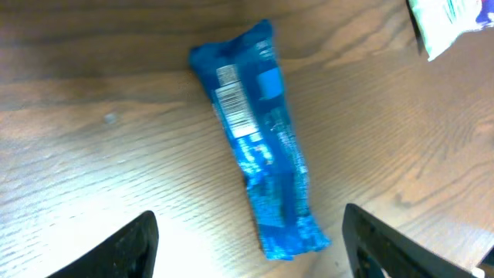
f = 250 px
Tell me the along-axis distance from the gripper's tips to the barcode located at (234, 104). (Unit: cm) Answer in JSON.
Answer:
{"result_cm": 9.6}
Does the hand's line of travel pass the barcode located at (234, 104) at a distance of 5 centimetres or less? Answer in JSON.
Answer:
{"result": true}
